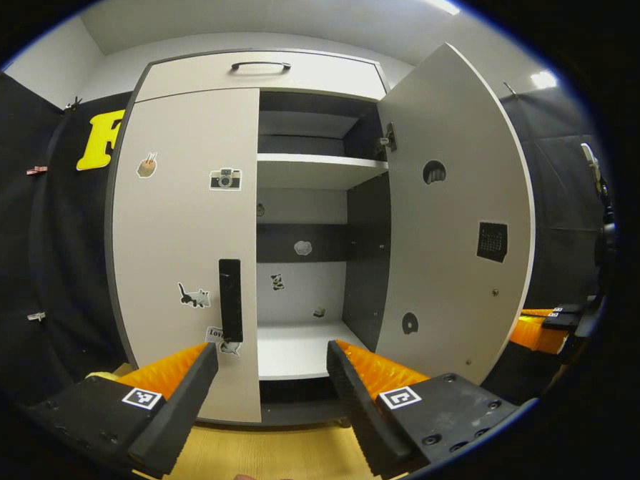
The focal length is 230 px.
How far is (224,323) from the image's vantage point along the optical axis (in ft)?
0.984

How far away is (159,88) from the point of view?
0.277m

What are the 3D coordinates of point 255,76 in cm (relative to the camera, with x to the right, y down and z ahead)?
(-10.2, -36.5, 32.8)

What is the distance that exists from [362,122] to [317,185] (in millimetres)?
233

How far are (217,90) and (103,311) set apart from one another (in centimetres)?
96.8

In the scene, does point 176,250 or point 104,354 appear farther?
point 104,354

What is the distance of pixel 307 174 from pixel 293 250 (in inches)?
11.01

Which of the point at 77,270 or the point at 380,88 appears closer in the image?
the point at 380,88

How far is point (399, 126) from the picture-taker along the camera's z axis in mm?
334

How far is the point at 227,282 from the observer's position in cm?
29.8

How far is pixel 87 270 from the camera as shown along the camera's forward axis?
0.530 m

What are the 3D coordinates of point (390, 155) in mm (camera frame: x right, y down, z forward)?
(138, -172, 384)

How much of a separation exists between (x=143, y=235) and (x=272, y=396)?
0.621 m

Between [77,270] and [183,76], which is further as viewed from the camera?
[77,270]

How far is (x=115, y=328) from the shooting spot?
1.884 ft

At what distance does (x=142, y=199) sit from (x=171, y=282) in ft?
0.551

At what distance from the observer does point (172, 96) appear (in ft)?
0.945

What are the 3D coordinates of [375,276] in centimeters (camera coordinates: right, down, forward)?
(12.8, 9.3, 50.8)

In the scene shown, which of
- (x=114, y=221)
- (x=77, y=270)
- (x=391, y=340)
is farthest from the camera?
(x=77, y=270)

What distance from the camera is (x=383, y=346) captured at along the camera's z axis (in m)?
0.397

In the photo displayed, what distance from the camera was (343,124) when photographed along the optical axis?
553 mm

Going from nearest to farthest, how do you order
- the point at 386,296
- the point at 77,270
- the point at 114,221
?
1. the point at 114,221
2. the point at 386,296
3. the point at 77,270

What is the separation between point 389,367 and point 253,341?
1.014ft
